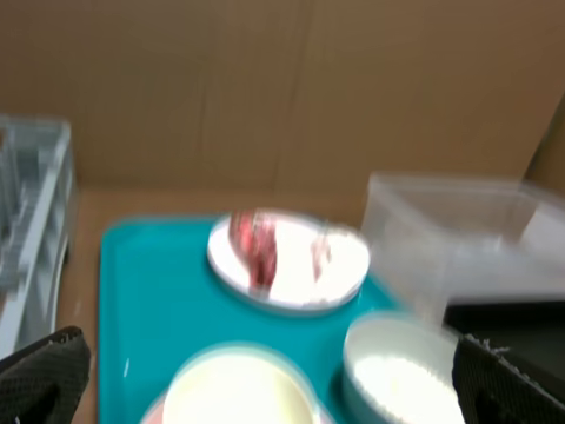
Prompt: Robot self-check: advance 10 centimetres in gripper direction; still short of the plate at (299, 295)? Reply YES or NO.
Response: YES.

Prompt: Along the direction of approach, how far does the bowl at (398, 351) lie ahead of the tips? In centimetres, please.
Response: 18.7 centimetres.

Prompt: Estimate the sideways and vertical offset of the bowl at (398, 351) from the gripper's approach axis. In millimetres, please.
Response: 115 millimetres to the right, then 195 millimetres down.

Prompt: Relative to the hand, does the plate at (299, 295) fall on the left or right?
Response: Right.

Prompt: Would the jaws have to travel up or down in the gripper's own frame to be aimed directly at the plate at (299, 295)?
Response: Down.

